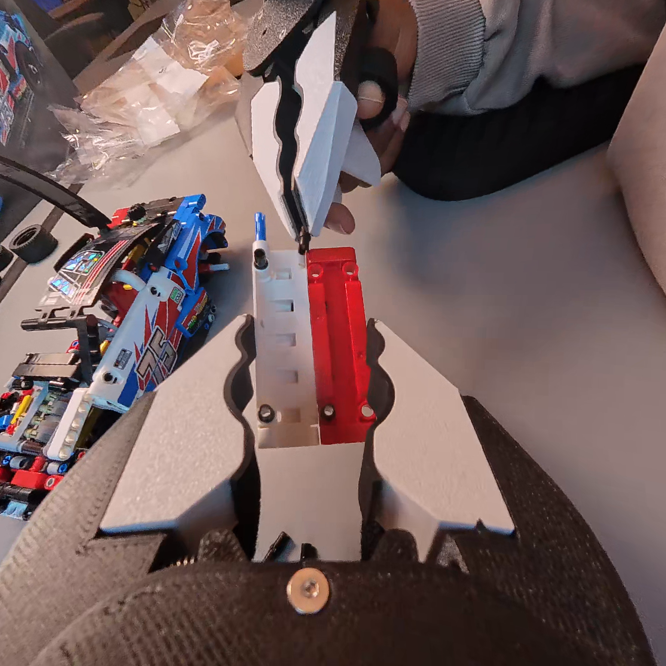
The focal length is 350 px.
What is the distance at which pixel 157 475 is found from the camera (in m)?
0.067

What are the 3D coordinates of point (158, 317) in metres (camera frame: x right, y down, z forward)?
(-0.114, -0.008, 0.216)

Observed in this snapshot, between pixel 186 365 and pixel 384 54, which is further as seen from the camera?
pixel 384 54

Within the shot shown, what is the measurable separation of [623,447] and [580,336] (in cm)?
5.7

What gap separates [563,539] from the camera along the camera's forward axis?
0.061 meters

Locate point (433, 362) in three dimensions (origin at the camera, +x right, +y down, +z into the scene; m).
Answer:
(0.054, 0.018, 0.194)

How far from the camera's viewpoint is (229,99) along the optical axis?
48.2 cm

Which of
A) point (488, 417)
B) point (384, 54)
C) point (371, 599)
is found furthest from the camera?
point (384, 54)

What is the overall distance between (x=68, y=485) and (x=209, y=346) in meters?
0.054

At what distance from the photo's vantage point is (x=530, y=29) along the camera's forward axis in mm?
245

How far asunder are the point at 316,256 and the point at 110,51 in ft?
3.404

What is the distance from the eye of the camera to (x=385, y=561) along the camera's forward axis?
2.16 inches

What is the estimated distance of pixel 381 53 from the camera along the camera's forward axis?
18.0 centimetres

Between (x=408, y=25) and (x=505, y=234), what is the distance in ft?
0.454

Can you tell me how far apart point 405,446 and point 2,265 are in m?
0.537

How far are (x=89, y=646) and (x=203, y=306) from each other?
223 millimetres

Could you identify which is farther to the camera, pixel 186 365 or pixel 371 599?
pixel 186 365

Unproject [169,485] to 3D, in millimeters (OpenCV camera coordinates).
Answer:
(-33, 31, 65)

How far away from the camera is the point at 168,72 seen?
0.493 meters

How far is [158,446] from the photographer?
2.89 inches

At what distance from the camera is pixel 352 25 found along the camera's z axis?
0.159 metres

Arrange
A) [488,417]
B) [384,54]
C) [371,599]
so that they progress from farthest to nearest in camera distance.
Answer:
[384,54]
[488,417]
[371,599]
